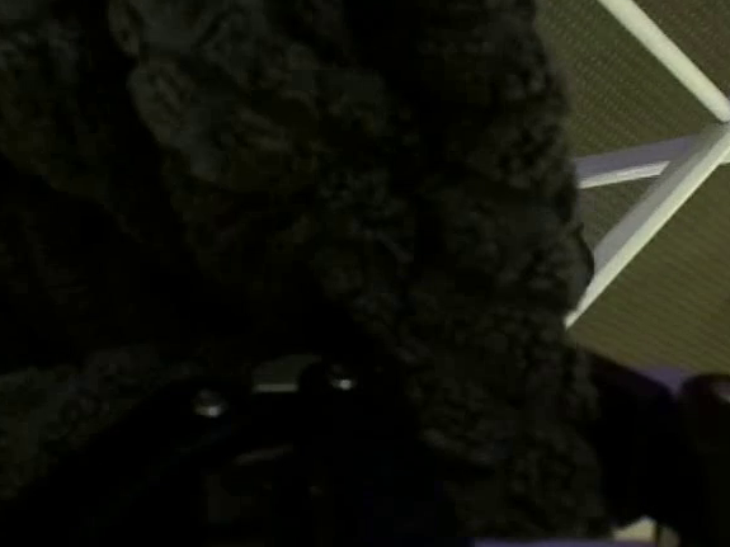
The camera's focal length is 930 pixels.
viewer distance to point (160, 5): 14.1 cm
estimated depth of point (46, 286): 17.7 cm
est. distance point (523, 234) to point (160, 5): 6.7 cm
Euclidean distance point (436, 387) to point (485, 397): 0.7 cm
